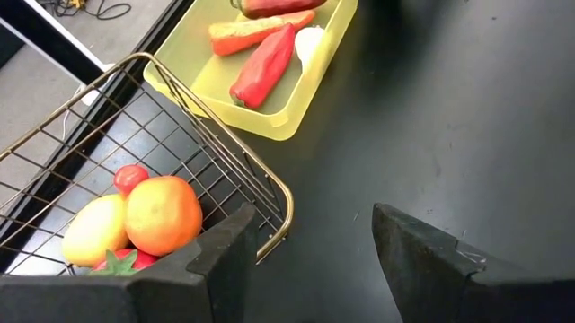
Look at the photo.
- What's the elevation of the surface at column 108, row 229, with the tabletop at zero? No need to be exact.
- 5 cm.
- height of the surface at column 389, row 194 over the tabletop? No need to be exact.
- 0 cm.
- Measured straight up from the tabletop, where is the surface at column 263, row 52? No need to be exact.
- 3 cm.
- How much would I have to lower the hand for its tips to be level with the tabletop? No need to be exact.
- 18 cm.
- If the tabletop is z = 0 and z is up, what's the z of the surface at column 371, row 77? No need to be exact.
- 0 cm.
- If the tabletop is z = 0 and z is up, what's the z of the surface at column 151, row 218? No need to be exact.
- 7 cm.
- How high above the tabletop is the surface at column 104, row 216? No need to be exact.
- 5 cm.
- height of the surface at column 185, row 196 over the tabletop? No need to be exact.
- 5 cm.
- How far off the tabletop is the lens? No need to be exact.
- 29 cm.
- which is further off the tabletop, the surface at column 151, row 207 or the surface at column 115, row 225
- The surface at column 151, row 207.
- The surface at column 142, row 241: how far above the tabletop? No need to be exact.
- 6 cm.
